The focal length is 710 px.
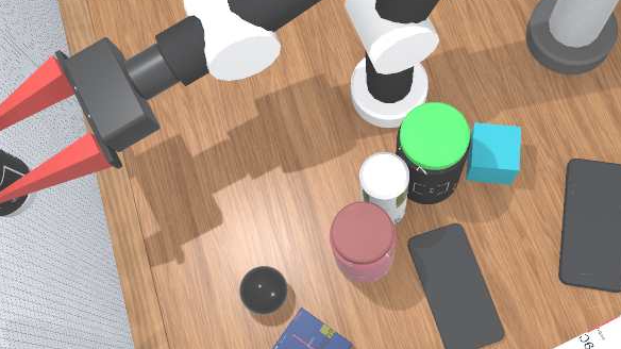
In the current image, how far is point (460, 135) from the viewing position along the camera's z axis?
2.462 feet

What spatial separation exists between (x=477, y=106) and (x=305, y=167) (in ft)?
0.767

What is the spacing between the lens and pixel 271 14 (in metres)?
0.662

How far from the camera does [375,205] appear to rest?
0.760m

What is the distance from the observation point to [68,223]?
1.405m

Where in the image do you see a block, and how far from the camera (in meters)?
(493,153), 0.833 meters

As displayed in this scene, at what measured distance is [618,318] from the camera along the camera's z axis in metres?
0.806

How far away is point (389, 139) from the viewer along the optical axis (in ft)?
2.980

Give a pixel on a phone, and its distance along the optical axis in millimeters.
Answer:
(455, 289), 834 millimeters

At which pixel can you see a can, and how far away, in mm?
(385, 183), 751 mm

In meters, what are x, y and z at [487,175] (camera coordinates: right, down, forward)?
(0.212, 0.001, 0.853)

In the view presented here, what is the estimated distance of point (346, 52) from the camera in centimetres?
95.2

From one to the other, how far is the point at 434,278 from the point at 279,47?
33.4 centimetres

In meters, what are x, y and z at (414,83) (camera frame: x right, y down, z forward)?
(0.130, -0.114, 0.891)

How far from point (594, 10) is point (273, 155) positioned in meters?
0.418

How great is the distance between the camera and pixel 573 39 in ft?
2.861
